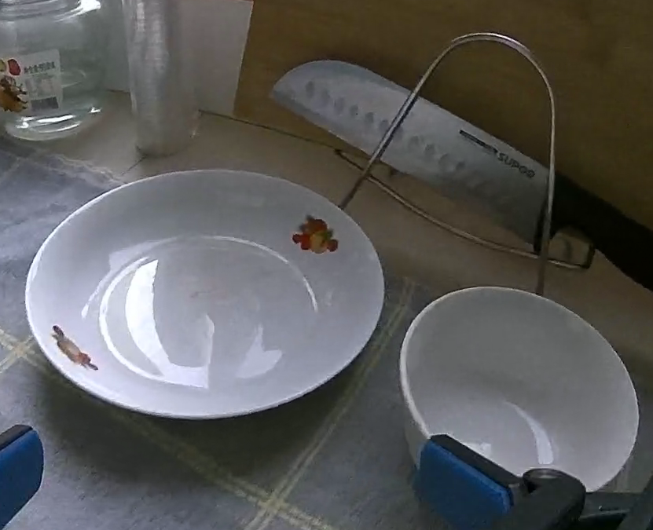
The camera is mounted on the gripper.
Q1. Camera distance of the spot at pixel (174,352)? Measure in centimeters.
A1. 28.3 centimeters.

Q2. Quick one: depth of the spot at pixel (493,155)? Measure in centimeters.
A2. 30.8 centimeters.

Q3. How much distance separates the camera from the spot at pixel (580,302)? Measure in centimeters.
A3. 35.3 centimeters.

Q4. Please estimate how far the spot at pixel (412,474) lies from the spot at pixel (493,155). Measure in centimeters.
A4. 17.1 centimeters.

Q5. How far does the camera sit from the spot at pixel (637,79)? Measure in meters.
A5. 0.275 meters.

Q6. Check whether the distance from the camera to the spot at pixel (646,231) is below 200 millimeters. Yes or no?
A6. No.

